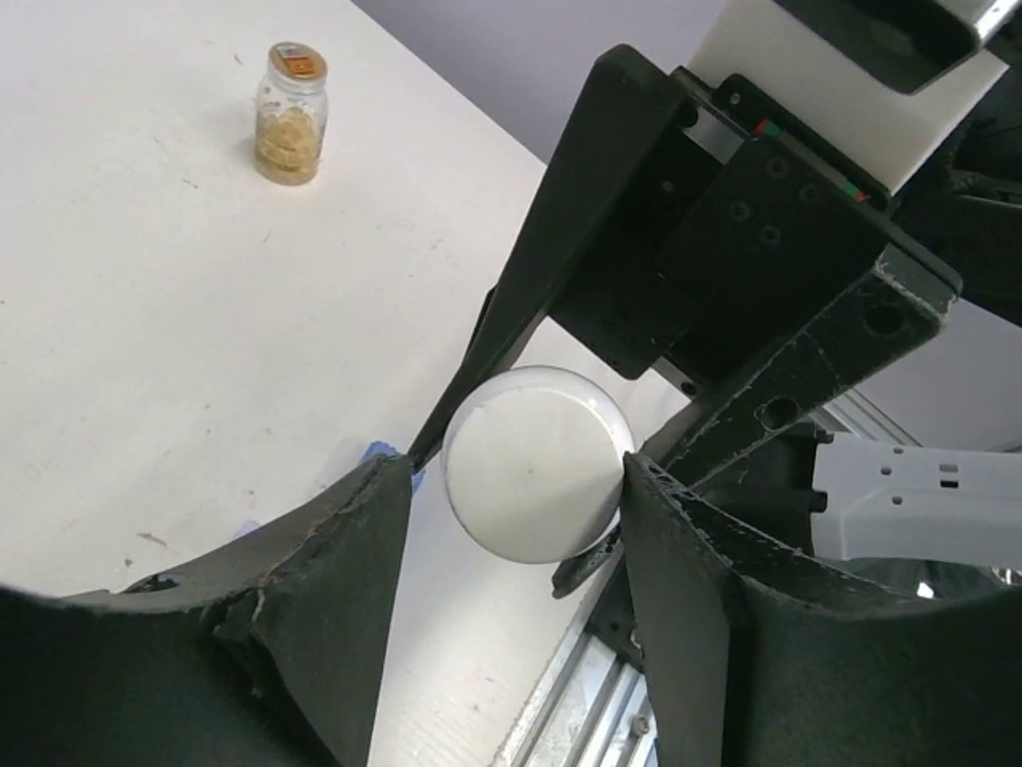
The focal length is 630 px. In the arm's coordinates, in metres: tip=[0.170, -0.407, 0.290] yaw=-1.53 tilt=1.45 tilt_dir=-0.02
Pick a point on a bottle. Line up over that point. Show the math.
Bottle: pixel (293, 107)
Spot straight below the gripper: (512, 465)
Offset right in the image ≈ -0.092 m
Offset up in the image ≈ 0.337 m
Image right, in the arm's axes = (cos(yaw), sin(yaw)) = (cos(-1.53), sin(-1.53)) = (0.041, -0.999)
Image up, in the arm's axes = (-sin(yaw), cos(yaw)) = (0.999, 0.041)
Move = offset right × image right + offset up × image up = -0.092 × (0.041, -0.999) + 0.337 × (0.999, 0.041) = (0.333, 0.106) m
Goal = tip + move = (0.170, -0.407) + (0.333, 0.106) = (0.503, -0.301) m
Distance to move = √(0.333² + 0.106²) = 0.349 m
Lined up before the move (within 0.02 m)? 0.349 ≥ 0.02, so no
